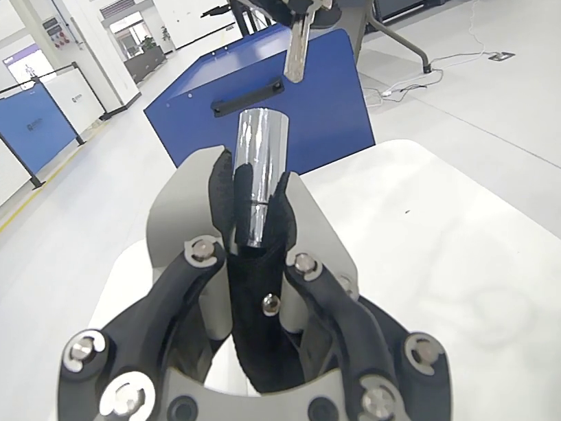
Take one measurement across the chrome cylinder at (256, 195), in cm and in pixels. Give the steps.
Real size ≈ 5.6 cm
Opposite edges: (252, 246), (264, 107)
Size in the image = sqrt((264 - 252)^2 + (246 - 107)^2) = 140 px
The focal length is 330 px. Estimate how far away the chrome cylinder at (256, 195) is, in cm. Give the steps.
Distance from the camera = focal length * real size / size in the image = 330 * 5.6 / 140 = 13.2 cm
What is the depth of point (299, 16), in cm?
12.4
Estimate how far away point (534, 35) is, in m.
2.23
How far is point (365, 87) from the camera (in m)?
2.64
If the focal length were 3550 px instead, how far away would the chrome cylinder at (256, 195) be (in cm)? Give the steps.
Distance from the camera = focal length * real size / size in the image = 3550 * 5.6 / 140 = 142.0 cm
